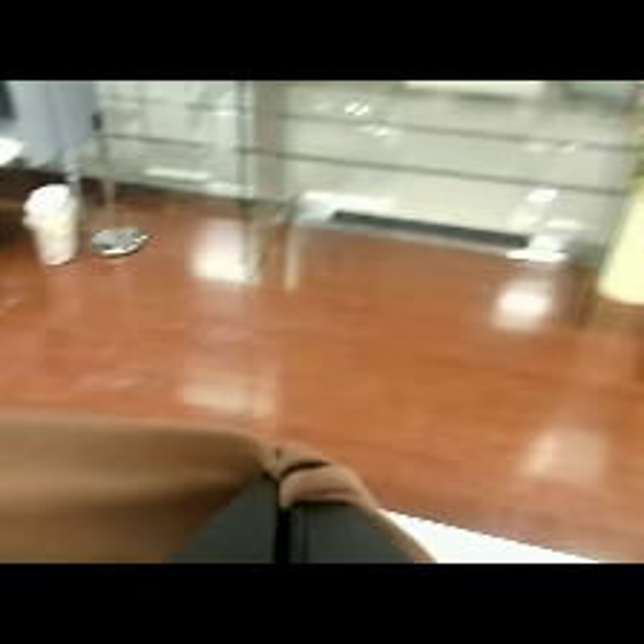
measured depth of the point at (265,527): 5.9 inches.
